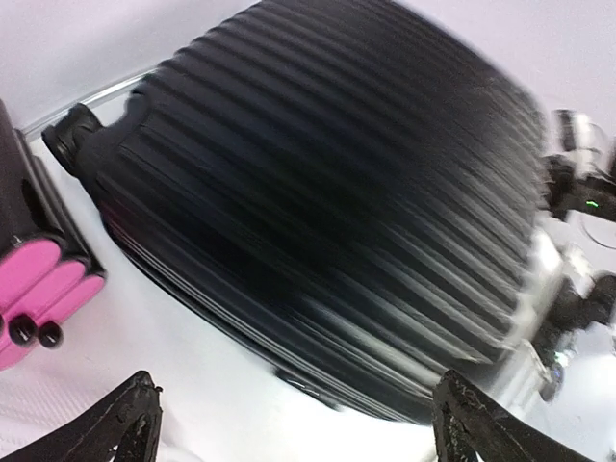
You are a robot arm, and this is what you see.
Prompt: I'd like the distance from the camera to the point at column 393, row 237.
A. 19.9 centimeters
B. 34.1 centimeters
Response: A

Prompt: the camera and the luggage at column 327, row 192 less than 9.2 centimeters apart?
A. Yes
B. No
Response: B

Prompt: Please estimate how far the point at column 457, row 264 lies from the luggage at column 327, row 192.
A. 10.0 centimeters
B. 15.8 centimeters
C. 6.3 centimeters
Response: A

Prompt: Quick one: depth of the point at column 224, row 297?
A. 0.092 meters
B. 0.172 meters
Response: B

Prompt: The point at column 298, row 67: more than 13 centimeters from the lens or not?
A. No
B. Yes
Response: B

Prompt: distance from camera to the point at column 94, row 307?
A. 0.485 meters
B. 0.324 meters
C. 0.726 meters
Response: B

